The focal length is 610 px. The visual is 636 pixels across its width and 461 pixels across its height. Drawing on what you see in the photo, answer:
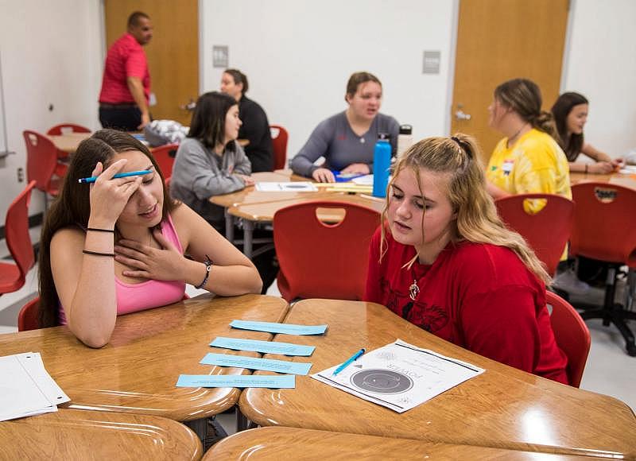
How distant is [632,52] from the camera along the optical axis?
574 cm

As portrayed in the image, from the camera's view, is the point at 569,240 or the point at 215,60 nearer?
the point at 569,240

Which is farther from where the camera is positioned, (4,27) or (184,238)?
(4,27)

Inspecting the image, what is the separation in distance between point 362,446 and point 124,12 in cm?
622

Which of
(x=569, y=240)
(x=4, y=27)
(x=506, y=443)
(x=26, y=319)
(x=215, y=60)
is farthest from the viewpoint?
(x=215, y=60)

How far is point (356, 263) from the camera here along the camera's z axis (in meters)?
2.32

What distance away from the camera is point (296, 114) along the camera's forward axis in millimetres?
6316

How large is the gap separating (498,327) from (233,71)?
154 inches

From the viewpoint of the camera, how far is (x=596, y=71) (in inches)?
229

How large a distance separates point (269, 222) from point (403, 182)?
1274 millimetres

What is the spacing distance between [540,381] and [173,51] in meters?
5.83

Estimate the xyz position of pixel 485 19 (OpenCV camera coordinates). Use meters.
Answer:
(1.60, -2.02, 5.86)

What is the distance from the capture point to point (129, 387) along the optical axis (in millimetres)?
1169

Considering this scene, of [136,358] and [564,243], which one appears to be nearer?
[136,358]

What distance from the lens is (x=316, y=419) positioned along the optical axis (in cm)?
108

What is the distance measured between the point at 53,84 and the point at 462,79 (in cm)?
386

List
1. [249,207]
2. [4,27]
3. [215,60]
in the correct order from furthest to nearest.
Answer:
[215,60] > [4,27] > [249,207]

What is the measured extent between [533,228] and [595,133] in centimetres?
373

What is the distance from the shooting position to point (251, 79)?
6309 mm

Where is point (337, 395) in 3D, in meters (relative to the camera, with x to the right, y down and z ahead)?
(0.04, 0.31, 1.16)

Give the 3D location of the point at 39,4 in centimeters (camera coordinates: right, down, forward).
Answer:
(-238, -193, 521)

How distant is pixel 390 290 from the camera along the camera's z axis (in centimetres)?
169

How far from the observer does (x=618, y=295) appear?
397 cm
